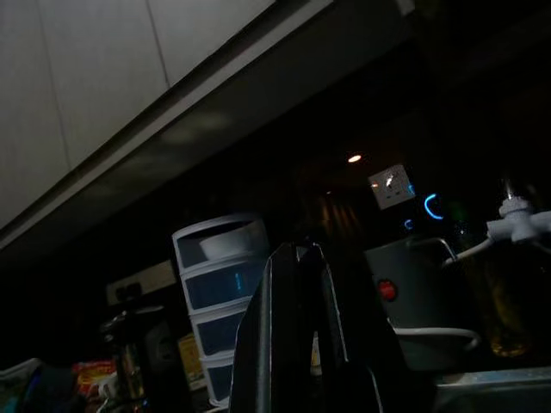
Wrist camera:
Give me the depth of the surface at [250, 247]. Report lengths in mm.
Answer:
819 millimeters
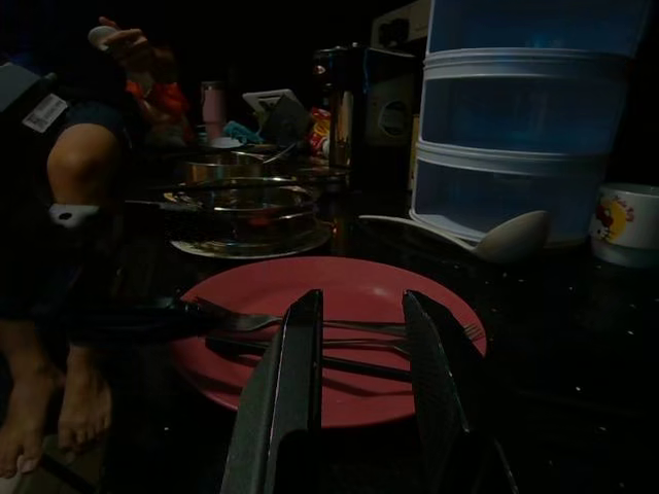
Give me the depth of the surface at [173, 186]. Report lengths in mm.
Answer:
485 millimeters
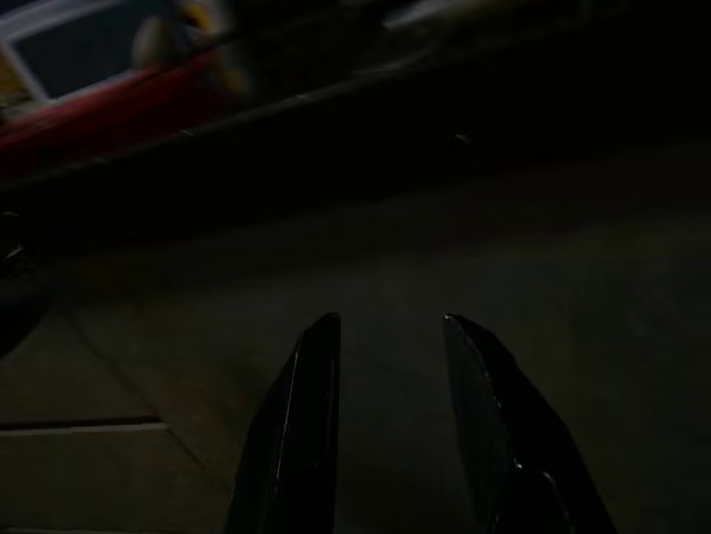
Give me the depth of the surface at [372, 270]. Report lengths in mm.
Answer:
280 millimeters
